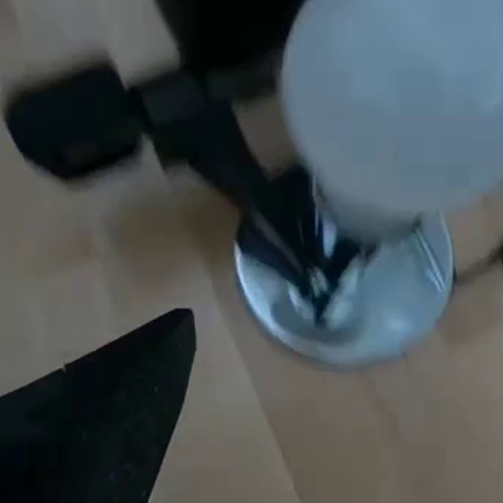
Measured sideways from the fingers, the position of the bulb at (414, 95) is 0.01m right.
